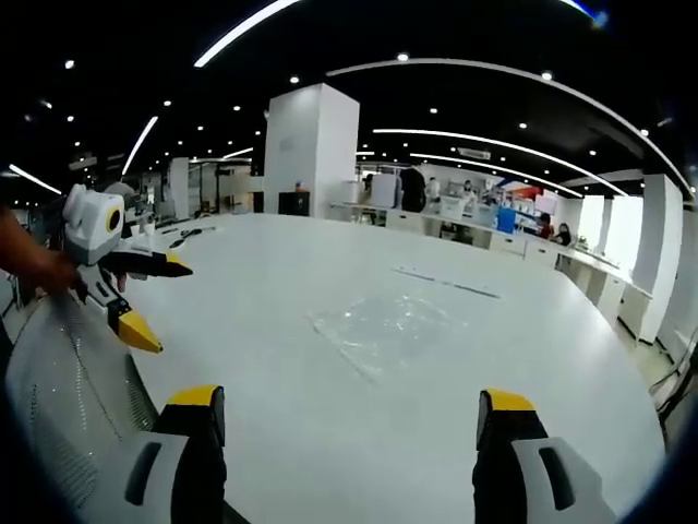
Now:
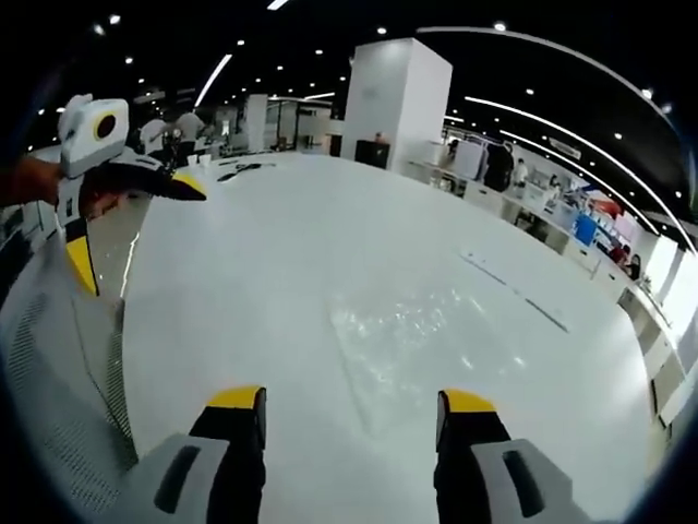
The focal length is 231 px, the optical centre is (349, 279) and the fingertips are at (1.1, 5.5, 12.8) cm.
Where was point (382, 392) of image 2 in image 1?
[374, 359]
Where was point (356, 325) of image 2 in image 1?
[334, 325]
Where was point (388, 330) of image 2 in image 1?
[360, 324]
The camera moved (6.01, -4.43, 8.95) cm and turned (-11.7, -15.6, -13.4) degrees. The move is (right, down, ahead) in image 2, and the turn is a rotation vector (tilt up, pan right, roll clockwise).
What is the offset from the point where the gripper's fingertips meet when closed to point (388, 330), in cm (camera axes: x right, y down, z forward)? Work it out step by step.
Match in image 1: (360, 324)
Lens distortion: small
Without the rotation = (360, 324) rotated by (11.7, 15.6, 13.4) degrees = (419, 286)
Shift in y = 286 - 330 = -44 px
Pixels from centre = 286 - 279 = 7 px
Depth = (focal length * move down - pixels from centre * move ahead) / shift = (231 * (-4.43) - 7 * 8.95) / (-44) = (-1023.33 - 62.65) / (-44) = -1085.98 / (-44) = 24.7 cm
Right of the camera ≈ 4.3 cm
Down from the camera ≈ 5.5 cm
Offset = (right, down, depth) - fingertips = (4.3, 5.5, 24.7) - (1.1, 5.5, 12.8) = (3.2, 0.0, 11.9) cm
Would closing now pinch that exact spot? no
